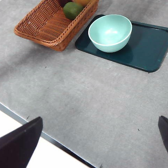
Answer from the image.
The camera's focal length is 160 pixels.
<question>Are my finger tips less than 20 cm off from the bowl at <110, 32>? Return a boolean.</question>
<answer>False</answer>
